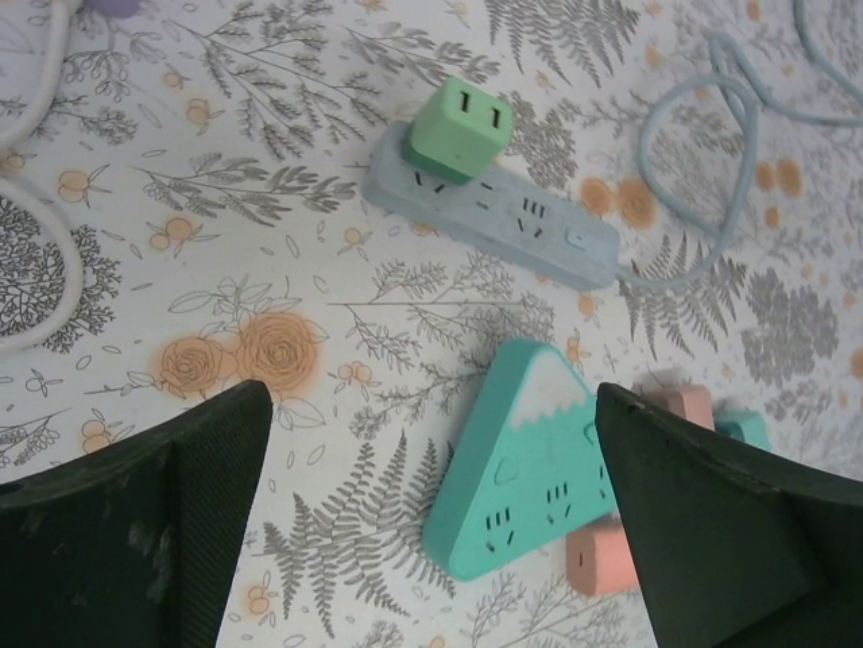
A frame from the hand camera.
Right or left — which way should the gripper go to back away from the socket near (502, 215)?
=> Left.
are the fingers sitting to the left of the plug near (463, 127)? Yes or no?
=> Yes.
